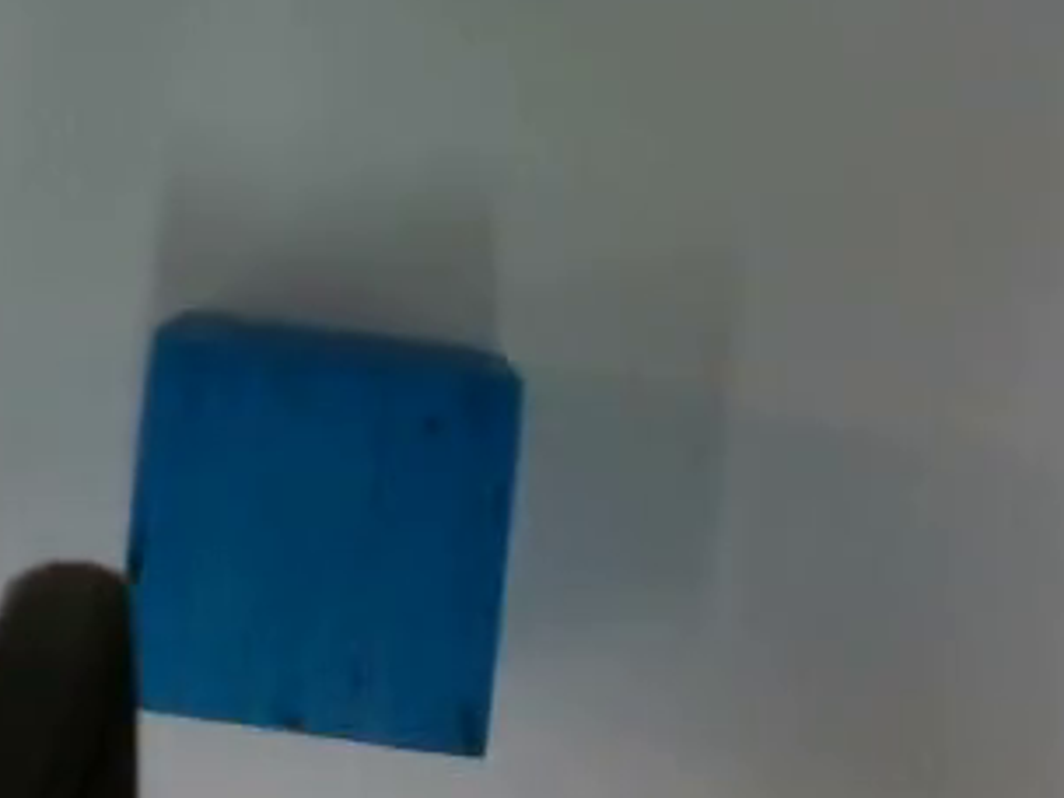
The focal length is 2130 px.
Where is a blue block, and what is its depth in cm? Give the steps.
Location: (323, 484)
Edges: (133, 513), (505, 552)
Size in the image = sqrt((505 - 133)^2 + (552 - 513)^2) = 374 px
Real size: about 4.8 cm
Depth = focal length * real size / size in the image = 2130 * 4.8 / 374 = 27.3 cm
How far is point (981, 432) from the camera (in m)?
0.321
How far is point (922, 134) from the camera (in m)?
0.323
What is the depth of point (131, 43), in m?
0.329
